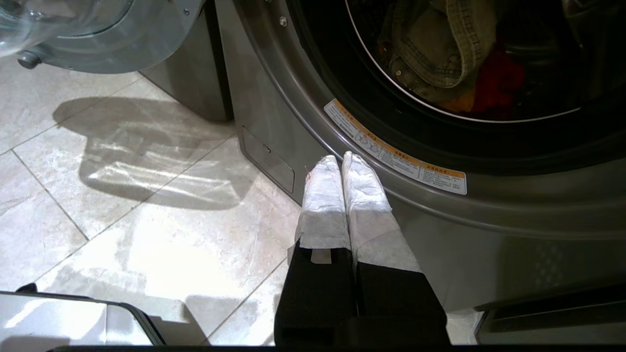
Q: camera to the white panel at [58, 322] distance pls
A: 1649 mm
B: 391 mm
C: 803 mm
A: B
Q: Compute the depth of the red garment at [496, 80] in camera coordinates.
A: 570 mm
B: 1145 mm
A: A
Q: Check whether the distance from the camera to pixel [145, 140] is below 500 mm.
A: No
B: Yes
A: A
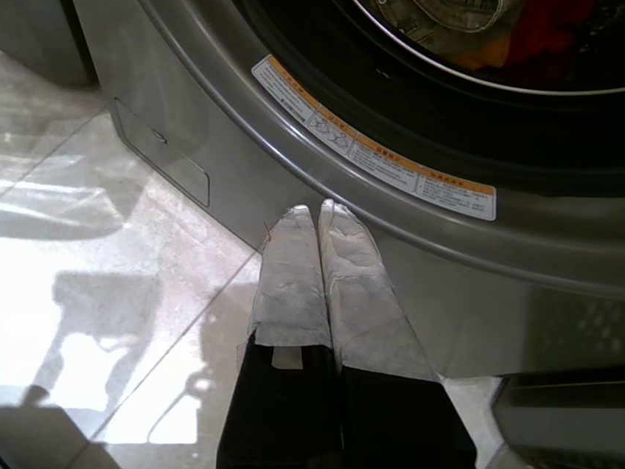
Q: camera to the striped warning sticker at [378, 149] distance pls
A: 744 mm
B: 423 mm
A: B
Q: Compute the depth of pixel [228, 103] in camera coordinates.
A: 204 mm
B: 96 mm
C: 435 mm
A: C
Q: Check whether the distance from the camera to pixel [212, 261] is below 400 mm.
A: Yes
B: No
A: B
